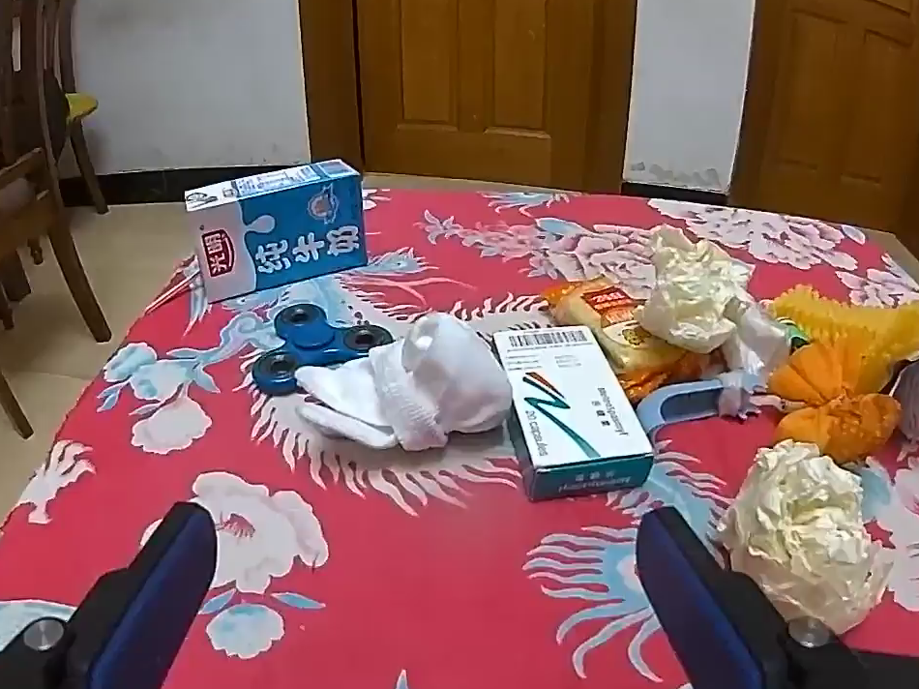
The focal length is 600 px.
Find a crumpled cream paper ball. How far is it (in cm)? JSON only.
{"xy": [805, 532], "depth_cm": 15.9}
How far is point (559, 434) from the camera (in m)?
0.226
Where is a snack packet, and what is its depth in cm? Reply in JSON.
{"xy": [616, 324], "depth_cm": 28.3}
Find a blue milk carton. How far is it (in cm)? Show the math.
Location: (282, 242)
Edge pixels: (198, 246), (363, 211)
Apparent size = √((363 − 198)² + (246 − 211)²) = 169 px
Actual size ≈ 10.4 cm
Distance from the camera = focal length × actual size ÷ apparent size = 600 × 10.4 ÷ 169 = 36.9 cm
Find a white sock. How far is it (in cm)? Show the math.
Location: (428, 392)
Edge pixels: (320, 429), (496, 357)
Apparent size = √((496 − 320)² + (429 − 357)²) = 190 px
Actual size ≈ 7.4 cm
Distance from the camera = focal length × actual size ÷ apparent size = 600 × 7.4 ÷ 190 = 23.4 cm
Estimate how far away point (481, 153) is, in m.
1.976
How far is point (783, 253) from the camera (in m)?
0.402
